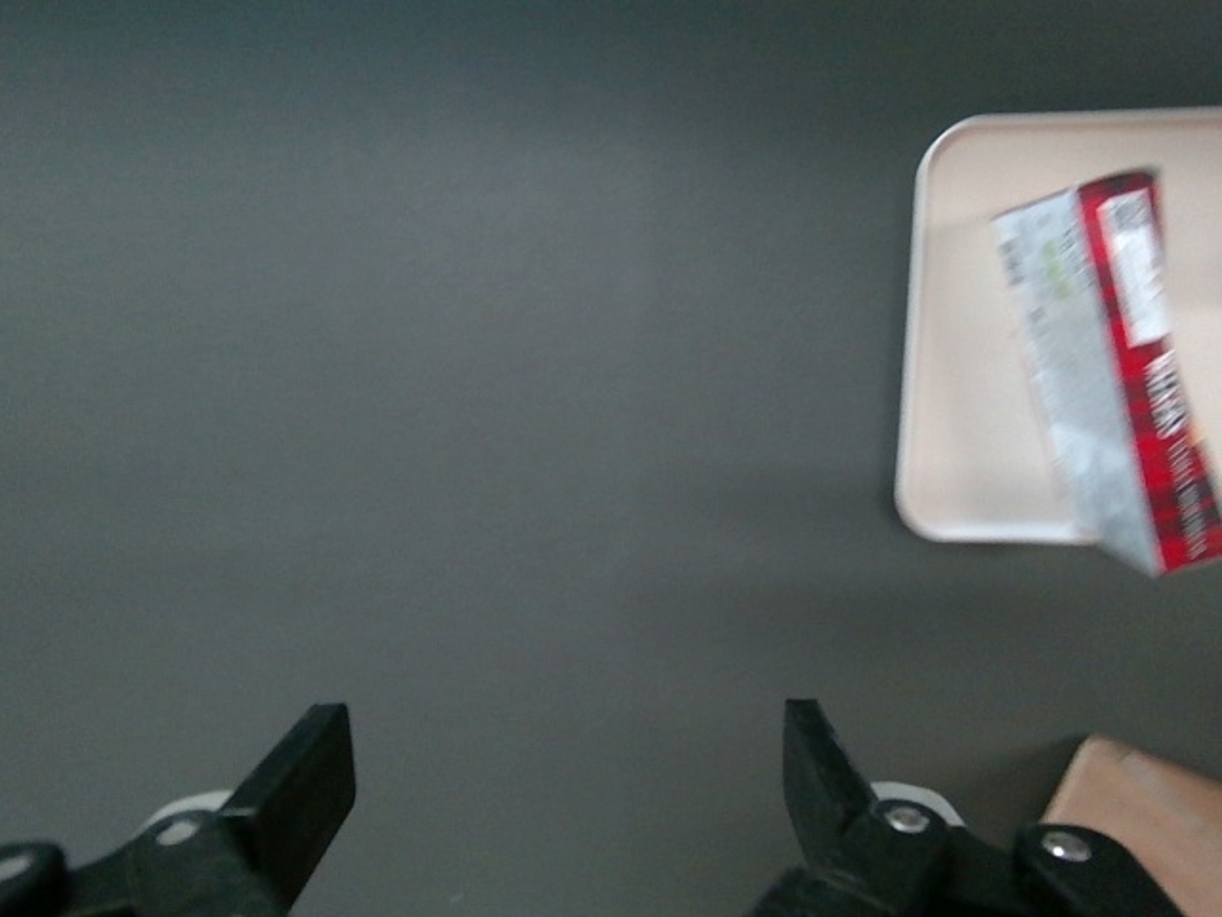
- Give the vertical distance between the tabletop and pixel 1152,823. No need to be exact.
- 81 mm.
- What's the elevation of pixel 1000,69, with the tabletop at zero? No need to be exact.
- 0 mm.
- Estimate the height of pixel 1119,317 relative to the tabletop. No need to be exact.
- 109 mm.
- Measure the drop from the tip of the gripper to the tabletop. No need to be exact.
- 362 mm.
